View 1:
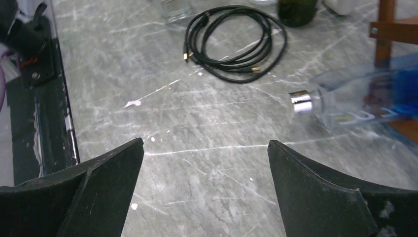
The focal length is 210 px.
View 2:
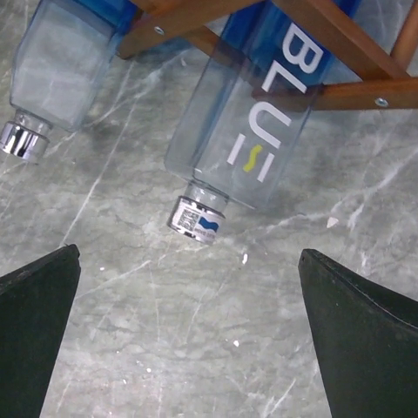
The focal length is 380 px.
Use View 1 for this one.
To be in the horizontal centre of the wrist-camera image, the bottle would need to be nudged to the left.
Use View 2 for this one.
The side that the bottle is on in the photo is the left.
